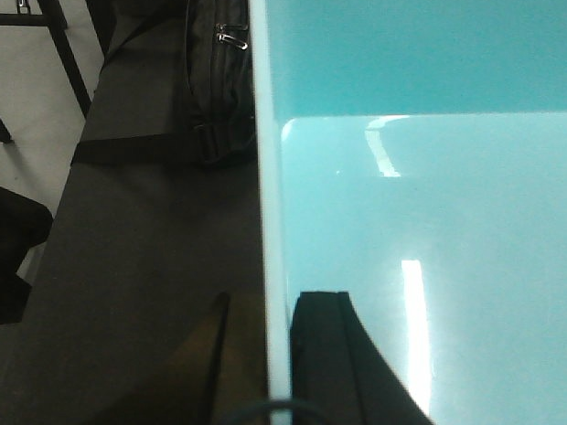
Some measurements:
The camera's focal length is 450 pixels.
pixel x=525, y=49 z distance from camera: 189 millimetres.
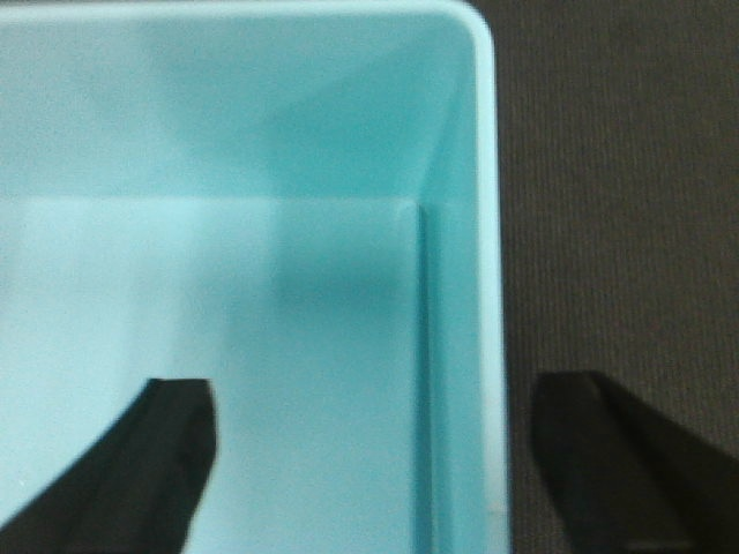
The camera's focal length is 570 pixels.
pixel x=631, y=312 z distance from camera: 216 millimetres.
